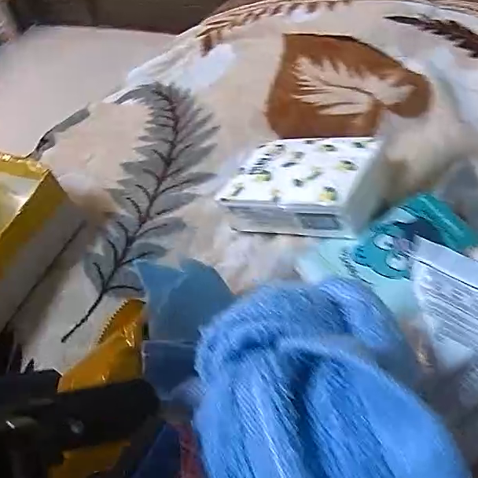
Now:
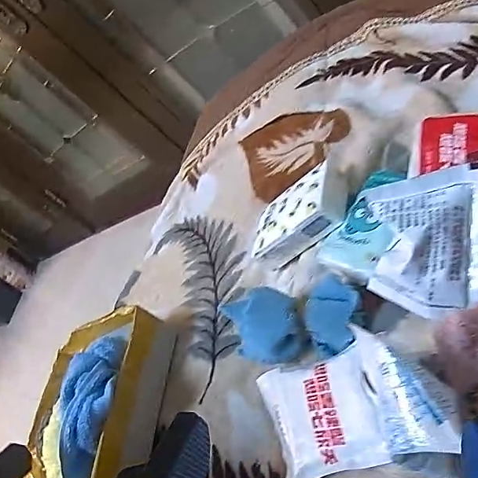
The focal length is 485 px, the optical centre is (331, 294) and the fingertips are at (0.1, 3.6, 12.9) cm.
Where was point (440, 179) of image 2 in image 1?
out of view
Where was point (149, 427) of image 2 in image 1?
out of view
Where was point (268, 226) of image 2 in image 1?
[259, 173]
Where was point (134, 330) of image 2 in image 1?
[34, 196]
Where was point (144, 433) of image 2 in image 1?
out of view
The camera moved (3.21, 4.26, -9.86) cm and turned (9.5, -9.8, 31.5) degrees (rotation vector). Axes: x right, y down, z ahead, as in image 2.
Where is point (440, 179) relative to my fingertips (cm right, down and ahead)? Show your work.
In image 1: out of view, so can't triangulate
Depth by eye ≈ 24.6 cm
Right of the camera ≈ 5.7 cm
Down from the camera ≈ -6.1 cm
From the fingertips = (right, down, depth) - fingertips = (5.7, -6.1, 24.6) - (0.1, 3.6, 12.9) = (5.6, -9.7, 11.7) cm
Is that point where the fingertips would close? no
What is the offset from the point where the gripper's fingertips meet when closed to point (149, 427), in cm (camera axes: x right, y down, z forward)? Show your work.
In image 1: out of view, so can't triangulate
Depth by eye ≈ 33.6 cm
Right of the camera ≈ -13.7 cm
Down from the camera ≈ 10.0 cm
From the fingertips = (right, down, depth) - fingertips = (-13.7, 10.0, 33.6) - (0.1, 3.6, 12.9) = (-13.8, 6.4, 20.7) cm
Is that point where the fingertips would close? no
